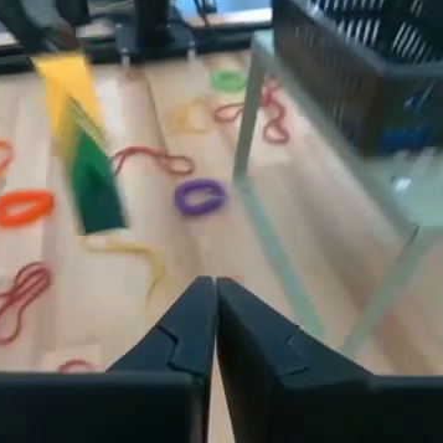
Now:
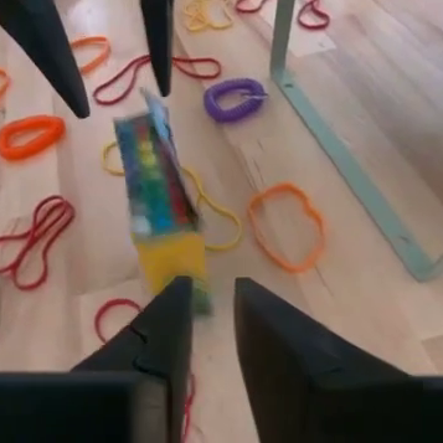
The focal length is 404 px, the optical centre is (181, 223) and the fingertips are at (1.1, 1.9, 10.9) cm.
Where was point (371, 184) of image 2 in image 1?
[300, 287]
